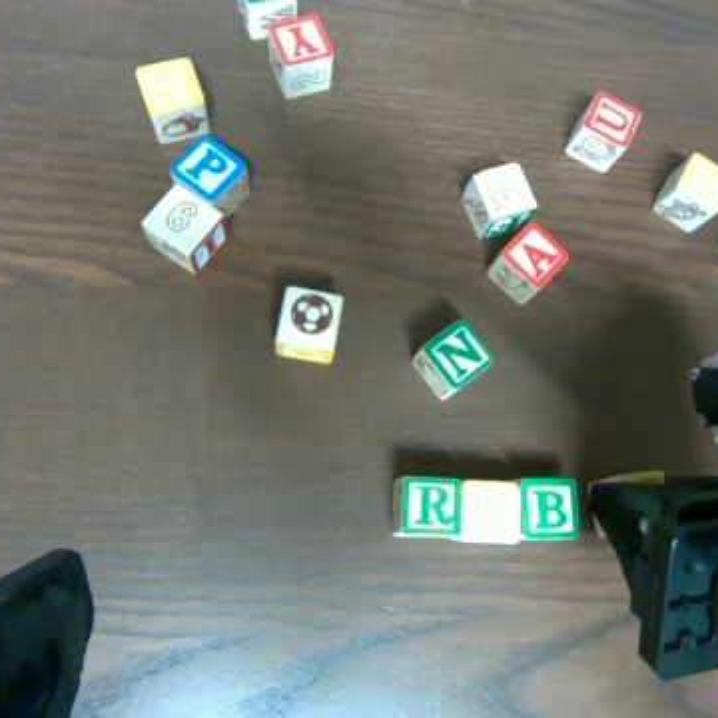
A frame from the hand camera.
<question>Taking min over x of the image's centre point and the red-faced cube at pixel (533,258), which would be picked, the object or the centre?</question>
<answer>the centre</answer>
<question>After turning the image 90 degrees counterclockwise, is the red-faced cube at pixel (533,258) above or below the block at pixel (168,78)?</question>
<answer>above</answer>
